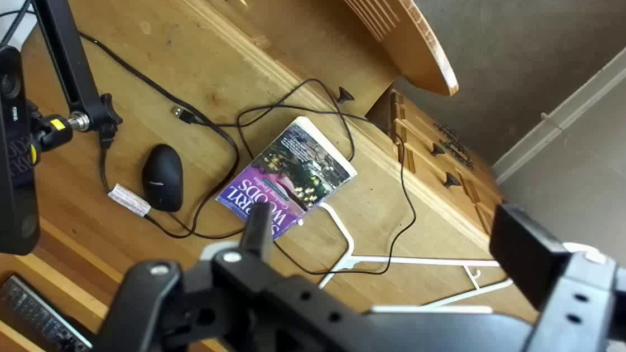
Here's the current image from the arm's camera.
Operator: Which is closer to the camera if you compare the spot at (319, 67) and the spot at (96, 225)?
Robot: spot at (96, 225)
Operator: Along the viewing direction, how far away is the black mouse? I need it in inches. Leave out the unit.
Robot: 21.3
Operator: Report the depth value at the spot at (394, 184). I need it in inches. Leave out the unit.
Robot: 20.8
